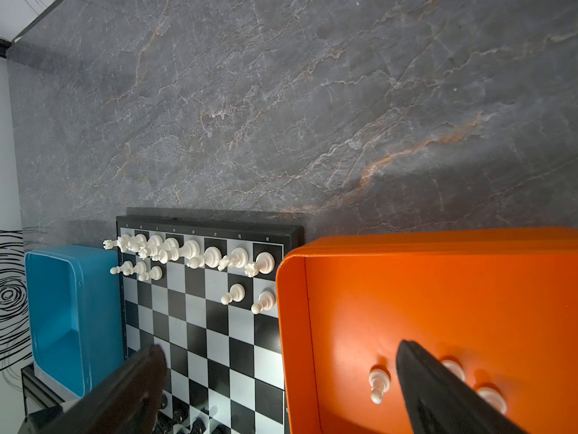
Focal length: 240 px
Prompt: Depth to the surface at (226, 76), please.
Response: 9.8 inches

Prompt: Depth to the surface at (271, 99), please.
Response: 9.0 inches

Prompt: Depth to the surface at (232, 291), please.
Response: 9.2 inches

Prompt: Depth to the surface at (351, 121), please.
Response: 7.8 inches

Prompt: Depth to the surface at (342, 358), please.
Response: 8.3 inches

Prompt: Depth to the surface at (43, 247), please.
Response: 19.4 inches

